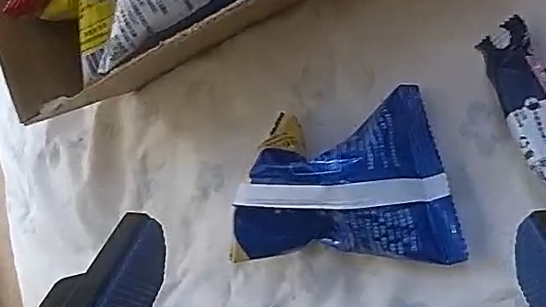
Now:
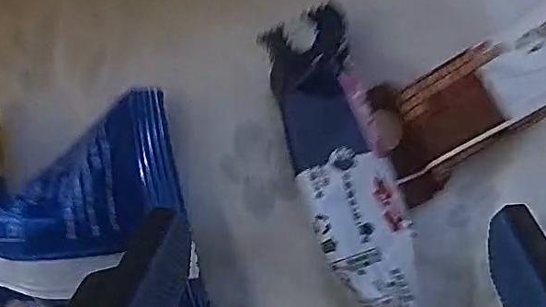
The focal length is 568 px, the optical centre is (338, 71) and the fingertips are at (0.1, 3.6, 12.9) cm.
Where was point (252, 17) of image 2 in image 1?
[468, 34]
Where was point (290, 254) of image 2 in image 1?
[506, 179]
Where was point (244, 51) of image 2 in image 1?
[467, 55]
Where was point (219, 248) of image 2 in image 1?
[462, 183]
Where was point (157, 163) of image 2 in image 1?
[421, 127]
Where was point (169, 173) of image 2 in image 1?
[428, 135]
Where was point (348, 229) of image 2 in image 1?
[539, 143]
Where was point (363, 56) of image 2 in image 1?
[539, 45]
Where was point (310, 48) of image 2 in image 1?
[507, 45]
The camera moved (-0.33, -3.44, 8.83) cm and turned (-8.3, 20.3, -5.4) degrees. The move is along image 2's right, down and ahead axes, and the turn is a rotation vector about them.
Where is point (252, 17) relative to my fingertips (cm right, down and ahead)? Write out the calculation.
Same point in image 1: (468, 34)
Lens distortion: small
Without the rotation = (468, 34) rotated by (8.3, -20.3, 5.4) degrees = (271, -46)
Parallax in y = -46 - 17 = -63 px
Pixels from centre = -46 - 71 = -117 px
Depth = (focal length * move down - pixels from centre * move ahead) / parallax = (568 * (-3.44) - (-117) * 8.83) / (-63) = (-1953.92 - (-1033.11)) / (-63) = -920.81 / (-63) = 14.6 cm
Right of the camera = (x - centre x) * depth / focal length = (252 - 338) * 14.6 / 568 = -2.2 cm
Down from the camera = (y - centre y) * depth / focal length = (17 - 71) * 14.6 / 568 = -1.4 cm
From the fingertips = (right, down, depth) - fingertips = (-2.2, -1.4, 14.6) - (0.1, 3.6, 12.9) = (-2.3, -5.0, 1.7) cm
Between the fingers? no
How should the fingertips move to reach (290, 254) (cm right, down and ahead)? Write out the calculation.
Same point in image 1: (506, 179)
Lens distortion: small
Without the rotation = (506, 179) rotated by (8.3, -20.3, 5.4) degrees = (292, 98)
Parallax in y = 98 - 254 = -156 px
Pixels from centre = 98 - 71 = 27 px
Depth = (focal length * move down - pixels from centre * move ahead) / parallax = (568 * (-3.44) - 27 * 8.83) / (-156) = (-1953.92 - 238.41) / (-156) = -2192.33 / (-156) = 14.1 cm
Right of the camera ≈ -1.3 cm
Down from the camera ≈ 4.7 cm
From the fingertips = (right, down, depth) - fingertips = (-1.3, 4.7, 14.1) - (0.1, 3.6, 12.9) = (-1.4, 1.1, 1.2) cm
Between the fingers? maybe
